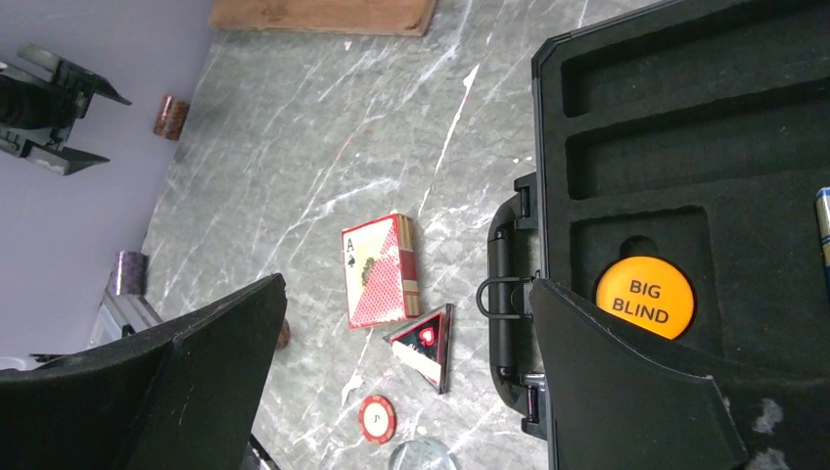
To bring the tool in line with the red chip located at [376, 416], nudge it left.
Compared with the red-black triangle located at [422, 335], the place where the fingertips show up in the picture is higher.
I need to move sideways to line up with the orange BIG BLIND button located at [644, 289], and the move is 12.8 centimeters right.
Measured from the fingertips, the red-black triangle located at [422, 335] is 20.8 centimeters away.
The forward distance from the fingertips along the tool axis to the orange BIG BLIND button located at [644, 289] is 4.5 centimeters.
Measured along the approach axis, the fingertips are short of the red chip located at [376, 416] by 3.2 centimeters.
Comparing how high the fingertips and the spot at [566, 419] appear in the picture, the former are higher.
